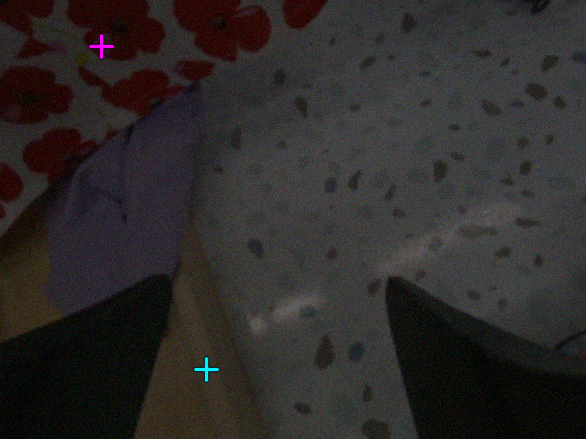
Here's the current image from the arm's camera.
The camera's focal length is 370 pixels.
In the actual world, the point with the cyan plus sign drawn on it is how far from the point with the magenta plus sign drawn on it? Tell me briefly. Best guess: 25cm.
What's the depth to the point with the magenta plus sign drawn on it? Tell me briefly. The camera is 28cm from the point with the magenta plus sign drawn on it.
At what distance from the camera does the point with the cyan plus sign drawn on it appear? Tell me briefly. Estimated at 27cm.
